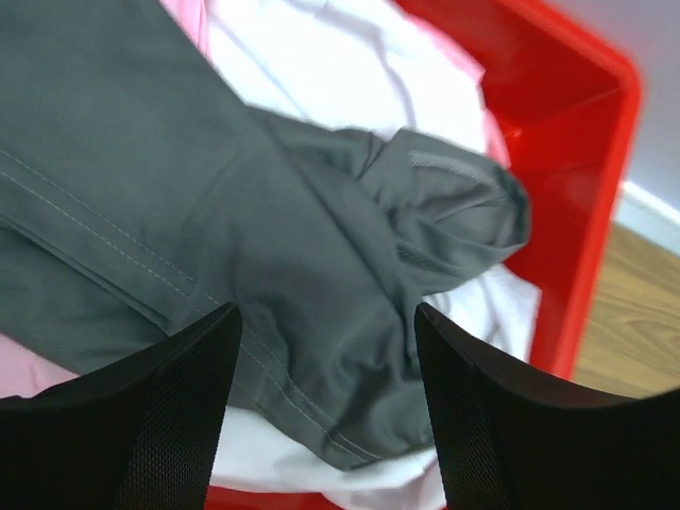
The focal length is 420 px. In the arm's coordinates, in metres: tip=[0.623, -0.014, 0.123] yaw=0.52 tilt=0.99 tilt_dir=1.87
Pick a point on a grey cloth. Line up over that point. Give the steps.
Grey cloth: at (162, 201)
Where the gripper would land: (303, 308)
Offset right in the image ~ -0.059 m
Offset up in the image ~ 0.044 m
Image right, in the arm's axes = (cos(yaw), sin(yaw)) = (cos(0.52), sin(0.52)) = (0.868, 0.497)
Image up, in the arm's axes = (-sin(yaw), cos(yaw)) = (-0.497, 0.868)
Move = offset right * image right + offset up * image up = -0.059 * (0.868, 0.497) + 0.044 * (-0.497, 0.868) = (-0.073, 0.009) m
New position = tip + move = (0.623, -0.014) + (-0.073, 0.009) = (0.550, -0.005) m
Length of the move = sqrt((-0.073)**2 + 0.009**2) = 0.074 m
Lined up before moving (within 0.02 m)? 0.074 >= 0.02, so no
